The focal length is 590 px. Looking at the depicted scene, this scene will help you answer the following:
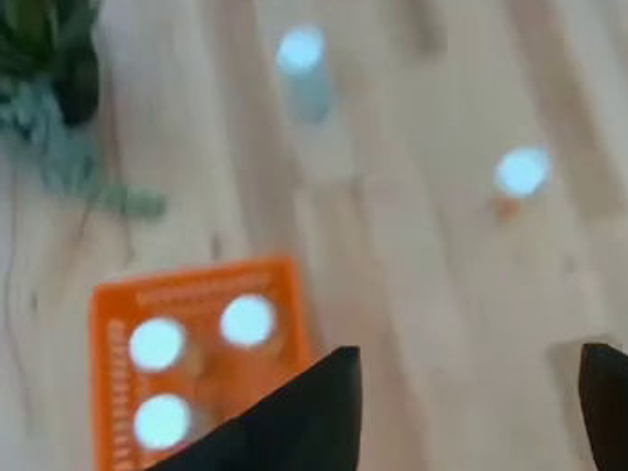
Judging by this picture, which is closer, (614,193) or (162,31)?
(614,193)

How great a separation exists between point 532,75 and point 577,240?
5.21 inches

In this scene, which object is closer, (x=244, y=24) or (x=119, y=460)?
(x=119, y=460)

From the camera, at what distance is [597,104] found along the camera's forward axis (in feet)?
1.330

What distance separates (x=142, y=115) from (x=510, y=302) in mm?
288

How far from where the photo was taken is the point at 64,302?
407 millimetres

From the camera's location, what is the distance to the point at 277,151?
42.5 cm

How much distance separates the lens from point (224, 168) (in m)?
0.426

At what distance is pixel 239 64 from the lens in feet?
1.492

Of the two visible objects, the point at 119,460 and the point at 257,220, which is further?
the point at 257,220

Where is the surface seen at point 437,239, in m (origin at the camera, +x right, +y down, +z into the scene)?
(0.083, 0.002, 0.386)

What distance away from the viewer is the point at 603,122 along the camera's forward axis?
400mm

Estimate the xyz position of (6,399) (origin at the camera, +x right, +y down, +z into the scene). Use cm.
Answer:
(-18.3, 10.0, 38.9)

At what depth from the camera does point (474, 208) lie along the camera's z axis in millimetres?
390

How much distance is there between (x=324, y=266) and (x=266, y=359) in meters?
0.069

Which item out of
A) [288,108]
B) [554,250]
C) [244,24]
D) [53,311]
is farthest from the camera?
[244,24]

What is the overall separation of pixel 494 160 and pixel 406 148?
6.2 centimetres

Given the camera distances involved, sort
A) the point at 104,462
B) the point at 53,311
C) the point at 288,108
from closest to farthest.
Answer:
the point at 104,462
the point at 53,311
the point at 288,108

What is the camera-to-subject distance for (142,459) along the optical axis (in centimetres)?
32.0

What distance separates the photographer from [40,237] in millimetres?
426

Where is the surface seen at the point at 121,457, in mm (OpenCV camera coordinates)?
(-98, 115, 319)

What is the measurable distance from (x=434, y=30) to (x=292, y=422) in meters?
0.422

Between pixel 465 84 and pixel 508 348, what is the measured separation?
19.5cm
